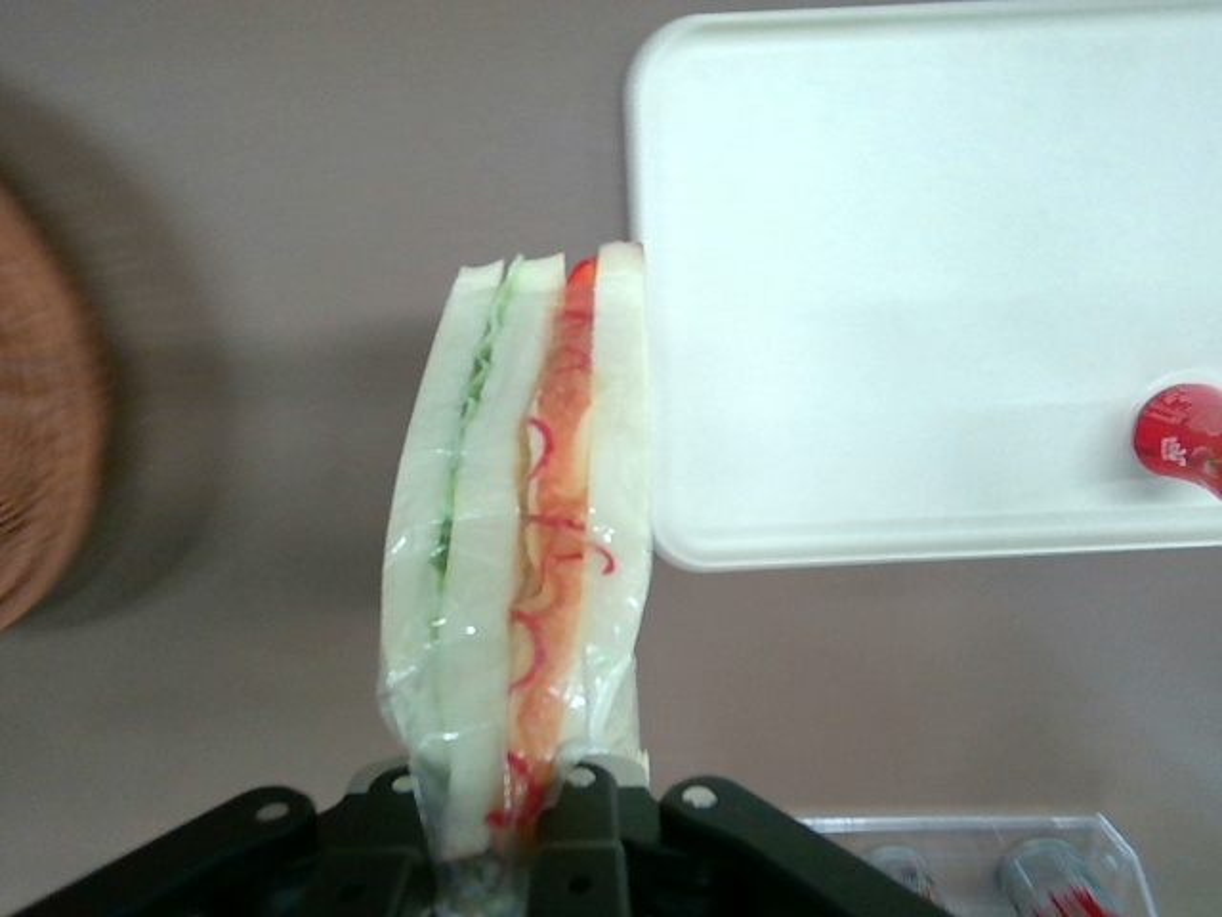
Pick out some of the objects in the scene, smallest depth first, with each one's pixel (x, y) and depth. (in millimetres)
- brown wicker basket: [52, 392]; 321 mm
- red bottle: [1179, 432]; 365 mm
- white tray: [921, 277]; 368 mm
- clear plastic container: [961, 856]; 474 mm

